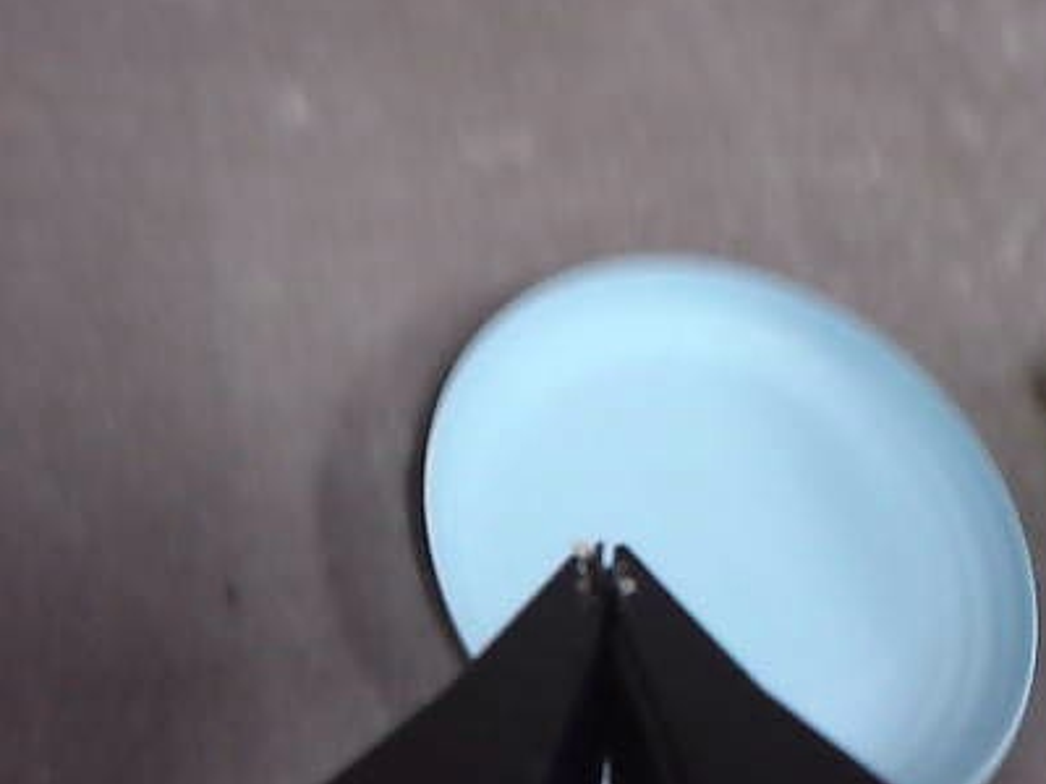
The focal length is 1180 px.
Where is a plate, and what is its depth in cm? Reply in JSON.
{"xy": [691, 411], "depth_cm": 41.8}
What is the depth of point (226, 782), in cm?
30.5
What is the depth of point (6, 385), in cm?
34.8
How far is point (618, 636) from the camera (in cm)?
10.8
